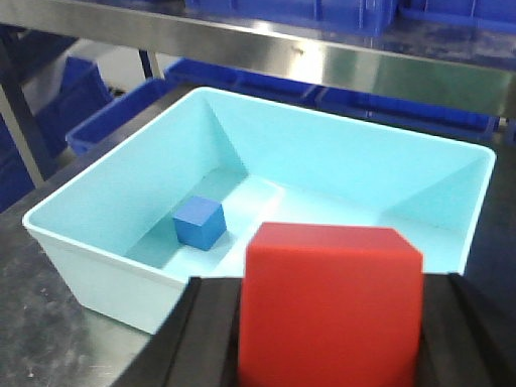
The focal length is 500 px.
To stretch a string straight from the camera to one object, which needs the shorter string, the red cube at (332, 321) or the small blue cube at (199, 224)?
=> the red cube
If one arm comes in from the left edge of the photo and another from the right, which arm is nearer to the teal bin at (443, 164), right or left?
=> right
If the red cube at (332, 321) is going to bump into the small blue cube at (199, 224) by moving sideways, it has to move which way in the picture, left or right?
=> left
Sliding the teal bin at (443, 164) straight sideways out of the frame, which way is the shorter trip, left or right?
=> right
If the red cube at (332, 321) were pushed sideways until it fit snugly against the small blue cube at (199, 224), which way would it travel in the photo, left or right?
=> left
